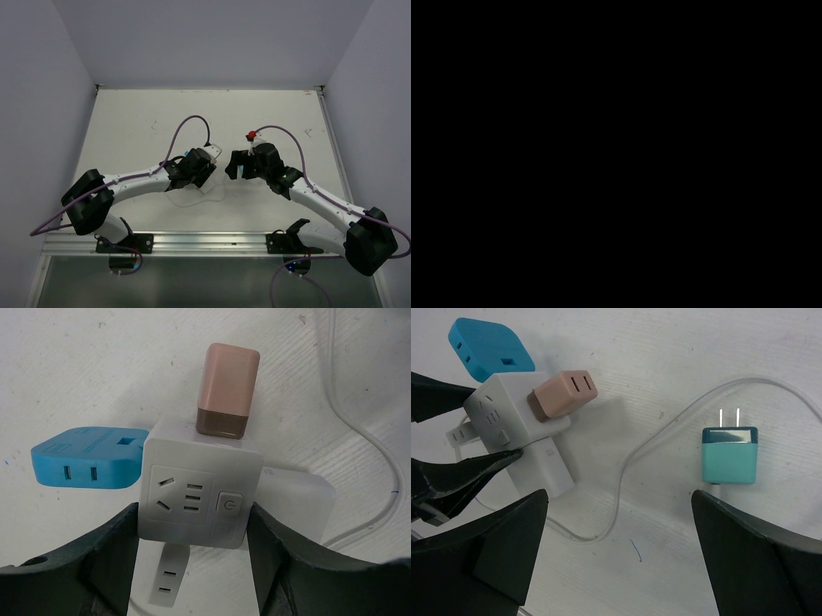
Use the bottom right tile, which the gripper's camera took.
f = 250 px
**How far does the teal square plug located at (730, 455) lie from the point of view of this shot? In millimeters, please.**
Depth: 194 mm.

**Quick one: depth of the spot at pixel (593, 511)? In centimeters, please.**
Roughly 26.7 cm from the viewpoint.

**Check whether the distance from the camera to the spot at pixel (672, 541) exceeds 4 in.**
yes

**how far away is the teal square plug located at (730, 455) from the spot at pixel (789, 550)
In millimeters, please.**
Approximately 141 mm.

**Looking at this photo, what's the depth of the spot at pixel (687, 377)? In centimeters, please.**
Around 23.0 cm.

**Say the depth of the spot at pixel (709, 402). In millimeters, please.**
Around 223 mm.

